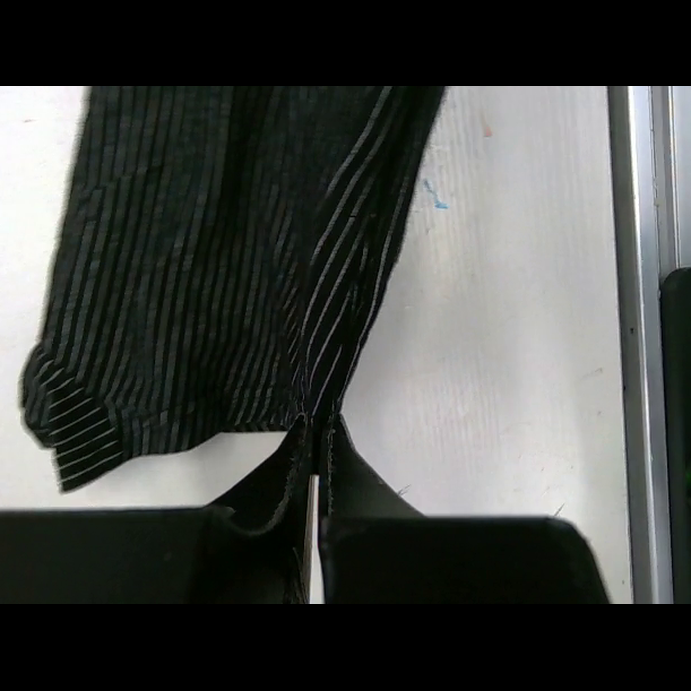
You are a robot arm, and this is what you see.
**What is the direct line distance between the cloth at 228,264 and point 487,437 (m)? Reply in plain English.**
Close to 0.144 m.

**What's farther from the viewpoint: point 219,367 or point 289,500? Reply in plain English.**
The more distant is point 219,367.

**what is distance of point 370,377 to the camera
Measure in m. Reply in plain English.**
0.207 m or so.

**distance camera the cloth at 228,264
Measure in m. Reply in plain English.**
Estimated at 0.193 m.

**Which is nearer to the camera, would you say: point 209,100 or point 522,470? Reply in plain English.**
Pretty sure it's point 209,100.

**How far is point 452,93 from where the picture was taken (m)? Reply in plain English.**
0.194 m from the camera.

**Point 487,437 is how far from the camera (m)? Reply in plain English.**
Maybe 0.210 m.

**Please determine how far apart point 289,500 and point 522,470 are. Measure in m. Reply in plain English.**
Estimated: 0.169 m.

